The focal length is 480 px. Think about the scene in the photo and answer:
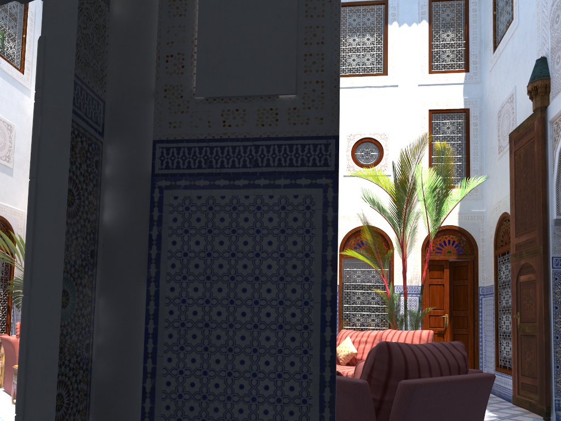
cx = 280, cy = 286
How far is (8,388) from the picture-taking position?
4.47m

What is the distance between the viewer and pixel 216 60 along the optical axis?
3.98 ft

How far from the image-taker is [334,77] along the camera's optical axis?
118cm

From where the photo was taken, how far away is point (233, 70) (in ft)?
3.96

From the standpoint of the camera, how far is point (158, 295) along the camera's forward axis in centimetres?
119

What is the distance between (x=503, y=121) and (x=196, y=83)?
15.4ft

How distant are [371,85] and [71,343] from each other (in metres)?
5.66

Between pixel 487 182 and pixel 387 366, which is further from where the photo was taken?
pixel 487 182

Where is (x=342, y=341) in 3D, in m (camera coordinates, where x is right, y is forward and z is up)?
(0.62, 4.82, -0.56)

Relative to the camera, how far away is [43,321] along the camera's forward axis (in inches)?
36.2

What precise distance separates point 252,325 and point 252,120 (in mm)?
511

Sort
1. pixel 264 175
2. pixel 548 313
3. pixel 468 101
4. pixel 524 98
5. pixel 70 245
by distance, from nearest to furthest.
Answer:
pixel 70 245
pixel 264 175
pixel 548 313
pixel 524 98
pixel 468 101

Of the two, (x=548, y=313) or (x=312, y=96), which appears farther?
(x=548, y=313)

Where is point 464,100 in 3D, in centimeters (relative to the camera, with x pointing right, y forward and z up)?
(219, 573, 222)

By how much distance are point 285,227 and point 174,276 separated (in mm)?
301

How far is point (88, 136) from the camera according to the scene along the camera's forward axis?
3.83ft

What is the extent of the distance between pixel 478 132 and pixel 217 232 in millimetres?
5409

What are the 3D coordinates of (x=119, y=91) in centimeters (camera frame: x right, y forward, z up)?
(-42, 126, 51)

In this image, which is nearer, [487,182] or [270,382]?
[270,382]

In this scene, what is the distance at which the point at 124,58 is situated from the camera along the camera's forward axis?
4.16 ft

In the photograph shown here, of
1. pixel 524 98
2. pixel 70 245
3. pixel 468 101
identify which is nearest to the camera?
pixel 70 245

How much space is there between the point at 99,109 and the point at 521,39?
4690mm

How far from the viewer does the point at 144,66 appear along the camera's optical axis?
1.26 m
